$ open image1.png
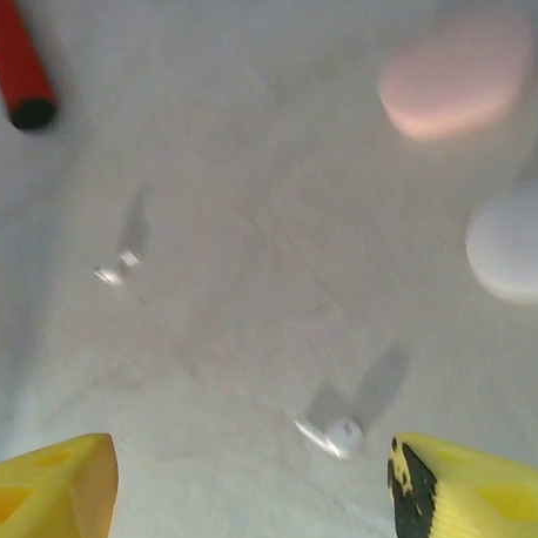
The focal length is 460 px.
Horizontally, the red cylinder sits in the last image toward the left.
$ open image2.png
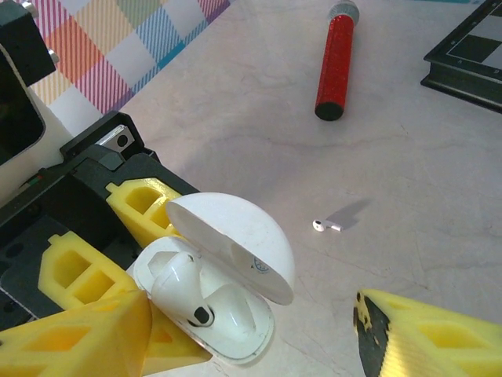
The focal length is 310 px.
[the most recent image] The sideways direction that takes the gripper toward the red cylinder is right.
